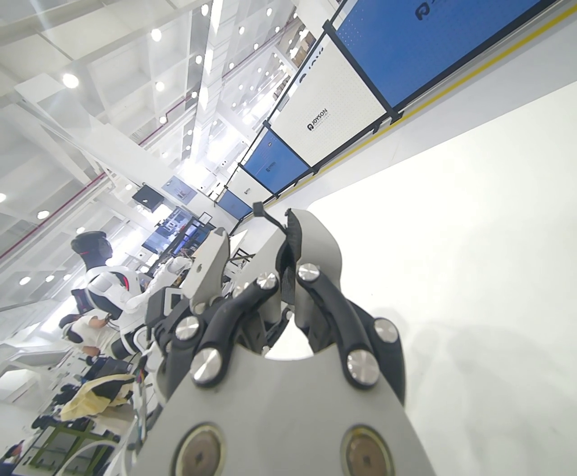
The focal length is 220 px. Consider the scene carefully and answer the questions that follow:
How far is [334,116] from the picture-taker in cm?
246.9

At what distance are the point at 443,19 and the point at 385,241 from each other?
2.178 meters

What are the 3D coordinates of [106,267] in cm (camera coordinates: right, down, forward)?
(-127.5, 27.9, 136.0)

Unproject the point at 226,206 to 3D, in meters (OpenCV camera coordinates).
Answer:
(-1.793, -0.563, 5.495)

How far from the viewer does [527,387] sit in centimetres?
14.0

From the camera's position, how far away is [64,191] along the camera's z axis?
4.773 m

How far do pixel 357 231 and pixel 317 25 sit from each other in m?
6.538

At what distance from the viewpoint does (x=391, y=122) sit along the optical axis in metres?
2.131

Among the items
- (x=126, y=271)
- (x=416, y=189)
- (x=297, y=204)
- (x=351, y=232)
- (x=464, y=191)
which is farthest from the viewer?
(x=297, y=204)

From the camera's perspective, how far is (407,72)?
183.8 cm

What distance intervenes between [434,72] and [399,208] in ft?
7.156

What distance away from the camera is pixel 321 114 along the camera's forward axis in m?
2.524

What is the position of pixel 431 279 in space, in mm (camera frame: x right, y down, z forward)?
(162, 62, 238)

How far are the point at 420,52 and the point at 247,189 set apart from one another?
11.627 ft

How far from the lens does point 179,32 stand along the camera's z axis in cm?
465.6

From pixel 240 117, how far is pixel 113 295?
5.897 metres

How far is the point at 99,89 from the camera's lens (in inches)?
167.42

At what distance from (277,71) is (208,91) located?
209.6 centimetres

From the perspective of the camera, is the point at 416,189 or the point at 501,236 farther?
the point at 416,189

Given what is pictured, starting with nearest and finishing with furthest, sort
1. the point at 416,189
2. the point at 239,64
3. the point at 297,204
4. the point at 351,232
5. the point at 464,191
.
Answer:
1. the point at 464,191
2. the point at 416,189
3. the point at 351,232
4. the point at 297,204
5. the point at 239,64

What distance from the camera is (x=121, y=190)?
5.468 m

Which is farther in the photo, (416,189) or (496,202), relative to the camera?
(416,189)

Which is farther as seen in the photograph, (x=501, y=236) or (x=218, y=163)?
(x=218, y=163)
